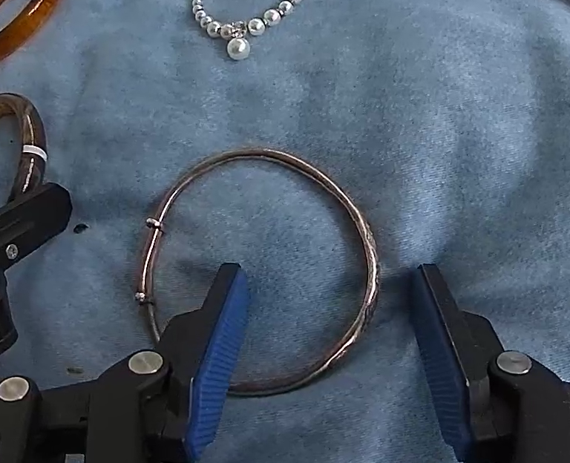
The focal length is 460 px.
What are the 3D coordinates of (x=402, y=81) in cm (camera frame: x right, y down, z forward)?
(3.4, -4.3, 12.4)

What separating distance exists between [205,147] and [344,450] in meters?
0.093

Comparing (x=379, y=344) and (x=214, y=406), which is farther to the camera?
(x=379, y=344)

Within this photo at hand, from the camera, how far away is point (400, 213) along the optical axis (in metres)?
0.112

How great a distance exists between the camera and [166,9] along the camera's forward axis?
165 millimetres

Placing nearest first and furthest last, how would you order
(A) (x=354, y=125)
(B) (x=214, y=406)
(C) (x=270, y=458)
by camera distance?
(B) (x=214, y=406)
(C) (x=270, y=458)
(A) (x=354, y=125)

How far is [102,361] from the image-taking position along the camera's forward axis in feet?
0.395

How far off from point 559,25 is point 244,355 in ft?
0.450

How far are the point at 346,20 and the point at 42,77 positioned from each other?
13.4 cm

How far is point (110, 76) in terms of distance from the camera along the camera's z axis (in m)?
0.160

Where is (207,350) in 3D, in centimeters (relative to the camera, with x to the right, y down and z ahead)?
(-1.5, 2.3, 8.5)

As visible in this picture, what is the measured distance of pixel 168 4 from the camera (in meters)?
0.166

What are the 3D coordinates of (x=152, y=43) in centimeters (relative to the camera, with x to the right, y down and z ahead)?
(-5.2, -7.0, 15.9)

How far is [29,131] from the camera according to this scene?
157 mm

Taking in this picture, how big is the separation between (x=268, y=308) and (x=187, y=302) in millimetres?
23

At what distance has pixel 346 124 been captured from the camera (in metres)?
0.125

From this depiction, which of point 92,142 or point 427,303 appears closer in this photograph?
point 427,303

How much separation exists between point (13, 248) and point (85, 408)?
7.8cm

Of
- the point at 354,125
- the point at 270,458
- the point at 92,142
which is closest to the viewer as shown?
the point at 270,458

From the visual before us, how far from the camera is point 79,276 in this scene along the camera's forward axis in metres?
0.133

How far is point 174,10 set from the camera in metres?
0.164

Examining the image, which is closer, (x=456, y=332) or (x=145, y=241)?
(x=456, y=332)

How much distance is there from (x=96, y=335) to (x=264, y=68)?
0.098 m
